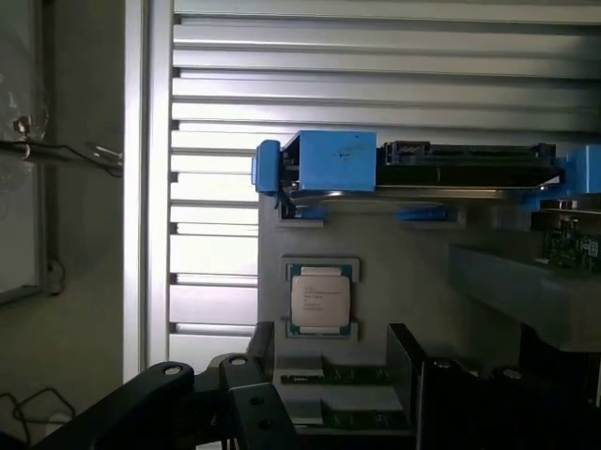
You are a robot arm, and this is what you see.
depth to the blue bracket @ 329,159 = 12 centimeters
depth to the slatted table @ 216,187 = 29 centimeters
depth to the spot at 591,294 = 14 centimeters
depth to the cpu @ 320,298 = 27 centimeters
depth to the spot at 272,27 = 28 centimeters
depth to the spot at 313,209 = 27 centimeters
